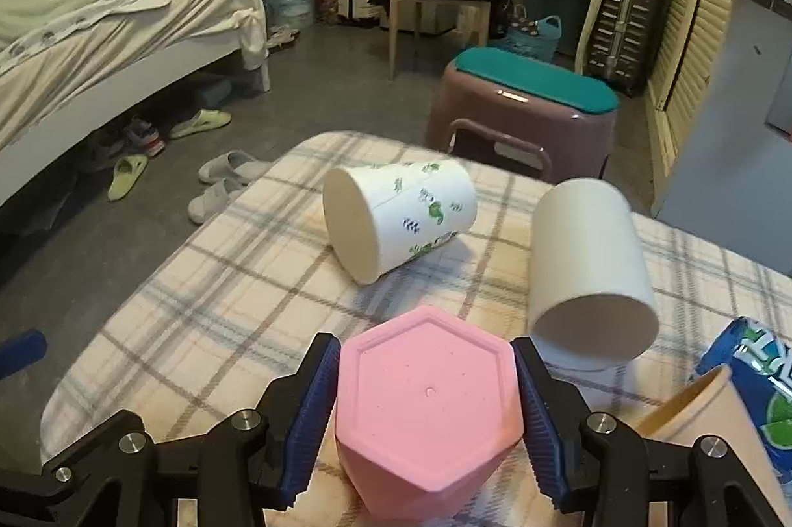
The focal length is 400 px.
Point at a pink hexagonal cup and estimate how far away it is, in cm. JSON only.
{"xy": [429, 409], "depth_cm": 9.3}
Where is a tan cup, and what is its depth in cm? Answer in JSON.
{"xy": [707, 406], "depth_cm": 10.8}
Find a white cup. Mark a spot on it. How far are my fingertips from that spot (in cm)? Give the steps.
Where the fingertips would meet: at (427, 350), depth ≈ 12.9 cm
White cup: at (386, 216), depth ≈ 21.0 cm
Ahead = object depth - fingertip depth = 21.0 - 12.9 = 8.1 cm
Right of the fingertips ≈ -2.1 cm
Down from the fingertips ≈ -4.9 cm
Total distance = √(ahead² + right² + down²) = √(8.1² + (-2.1)² + (-4.9)²) = 9.7 cm
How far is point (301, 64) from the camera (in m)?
1.87
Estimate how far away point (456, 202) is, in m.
0.24
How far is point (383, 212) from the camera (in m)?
0.21
